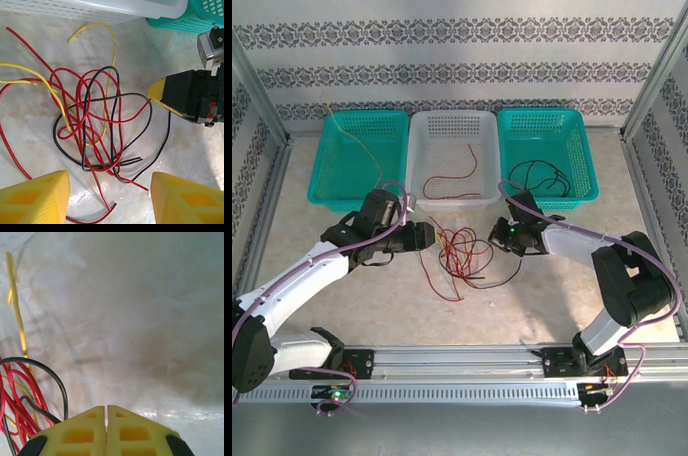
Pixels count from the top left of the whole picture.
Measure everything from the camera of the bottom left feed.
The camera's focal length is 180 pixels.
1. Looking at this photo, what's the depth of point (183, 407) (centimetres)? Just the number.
10.3
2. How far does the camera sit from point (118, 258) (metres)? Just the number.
0.102
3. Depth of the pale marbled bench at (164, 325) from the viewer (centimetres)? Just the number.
9.8
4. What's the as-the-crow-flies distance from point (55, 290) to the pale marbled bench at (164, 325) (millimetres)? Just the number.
81
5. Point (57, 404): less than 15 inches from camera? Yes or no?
Yes.
